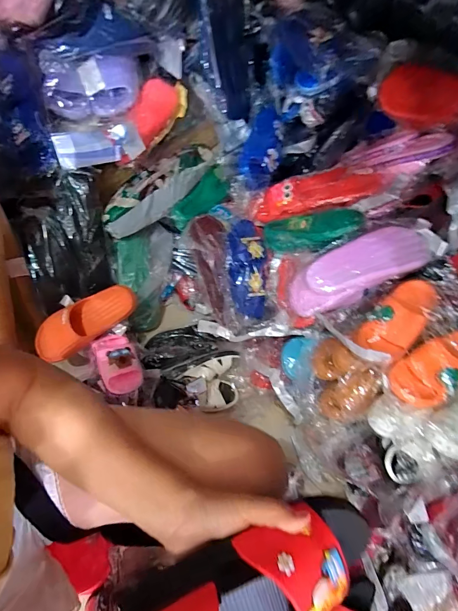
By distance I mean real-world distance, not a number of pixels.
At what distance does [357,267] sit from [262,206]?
29.4 centimetres

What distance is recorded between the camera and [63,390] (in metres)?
0.29

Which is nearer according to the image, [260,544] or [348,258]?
[260,544]

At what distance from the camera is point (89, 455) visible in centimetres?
28.3

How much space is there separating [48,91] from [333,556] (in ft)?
3.04

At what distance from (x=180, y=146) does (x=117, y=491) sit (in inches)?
31.97

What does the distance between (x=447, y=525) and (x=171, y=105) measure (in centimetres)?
97.1

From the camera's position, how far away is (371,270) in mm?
679

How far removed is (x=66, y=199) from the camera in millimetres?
711

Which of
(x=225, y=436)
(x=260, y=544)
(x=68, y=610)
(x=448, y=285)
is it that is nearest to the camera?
(x=260, y=544)

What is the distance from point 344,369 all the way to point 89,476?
1.784 feet

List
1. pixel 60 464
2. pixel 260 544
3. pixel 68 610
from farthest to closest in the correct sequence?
pixel 68 610 > pixel 60 464 > pixel 260 544

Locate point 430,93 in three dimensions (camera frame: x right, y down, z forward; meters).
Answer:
(0.407, -0.428, 0.741)

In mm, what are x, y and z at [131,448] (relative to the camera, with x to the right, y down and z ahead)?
(-95, 140, 298)

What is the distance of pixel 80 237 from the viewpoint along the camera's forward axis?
2.425ft

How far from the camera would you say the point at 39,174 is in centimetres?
67.5

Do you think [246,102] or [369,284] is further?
[246,102]

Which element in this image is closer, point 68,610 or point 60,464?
point 60,464

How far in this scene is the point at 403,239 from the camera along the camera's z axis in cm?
69.9

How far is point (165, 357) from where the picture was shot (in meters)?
0.80

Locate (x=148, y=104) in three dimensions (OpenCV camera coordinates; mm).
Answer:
(-190, -456, 768)

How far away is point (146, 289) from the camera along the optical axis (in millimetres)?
816

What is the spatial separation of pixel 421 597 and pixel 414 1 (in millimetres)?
1238
